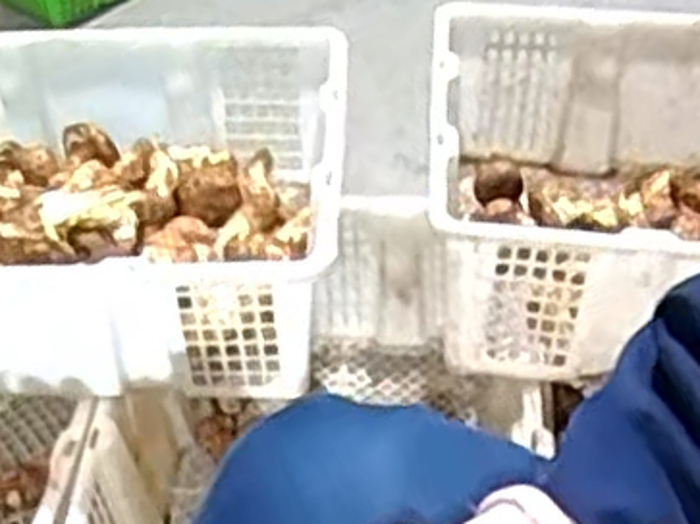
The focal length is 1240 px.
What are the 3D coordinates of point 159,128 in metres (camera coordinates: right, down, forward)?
(-0.201, -0.141, 1.292)

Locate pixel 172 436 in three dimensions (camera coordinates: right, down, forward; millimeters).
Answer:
(-175, 172, 1224)

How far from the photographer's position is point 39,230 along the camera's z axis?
3.393ft

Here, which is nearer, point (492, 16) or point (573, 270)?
point (573, 270)

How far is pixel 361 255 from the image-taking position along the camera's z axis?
127.6 centimetres

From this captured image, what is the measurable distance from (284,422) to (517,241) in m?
0.41

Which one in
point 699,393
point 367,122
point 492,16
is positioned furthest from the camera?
point 367,122

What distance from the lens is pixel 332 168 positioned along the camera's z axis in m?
1.04

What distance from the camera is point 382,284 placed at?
4.235ft

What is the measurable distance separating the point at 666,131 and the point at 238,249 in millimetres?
459

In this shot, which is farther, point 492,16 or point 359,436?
point 492,16

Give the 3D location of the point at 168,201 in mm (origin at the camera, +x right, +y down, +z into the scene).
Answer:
(-168, -56, 1145)

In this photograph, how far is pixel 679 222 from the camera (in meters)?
1.14

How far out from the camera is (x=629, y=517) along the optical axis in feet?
1.30

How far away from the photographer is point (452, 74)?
108.0cm

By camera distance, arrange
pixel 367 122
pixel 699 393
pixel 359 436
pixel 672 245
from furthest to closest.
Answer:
pixel 367 122, pixel 672 245, pixel 359 436, pixel 699 393

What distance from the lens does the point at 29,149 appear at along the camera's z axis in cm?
123.5

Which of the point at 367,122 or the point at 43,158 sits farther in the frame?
the point at 367,122

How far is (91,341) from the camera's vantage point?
3.266 feet

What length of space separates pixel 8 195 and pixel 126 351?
22.6 centimetres

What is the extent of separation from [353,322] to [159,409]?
9.12 inches

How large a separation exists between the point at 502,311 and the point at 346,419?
1.496 feet

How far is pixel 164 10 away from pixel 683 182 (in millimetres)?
1038
